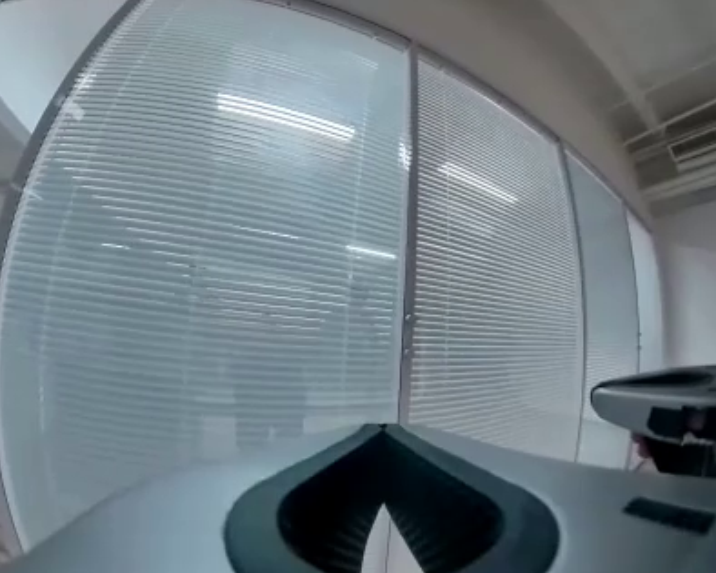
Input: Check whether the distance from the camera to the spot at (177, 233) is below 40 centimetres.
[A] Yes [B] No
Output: B
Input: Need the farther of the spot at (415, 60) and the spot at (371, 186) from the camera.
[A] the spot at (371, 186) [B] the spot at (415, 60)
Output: B
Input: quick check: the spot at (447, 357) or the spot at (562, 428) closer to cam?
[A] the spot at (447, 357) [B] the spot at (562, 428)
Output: A
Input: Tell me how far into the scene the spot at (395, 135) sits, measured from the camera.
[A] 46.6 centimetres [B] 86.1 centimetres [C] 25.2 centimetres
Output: B
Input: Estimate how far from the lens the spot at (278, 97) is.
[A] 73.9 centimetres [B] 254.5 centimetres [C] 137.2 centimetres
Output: A
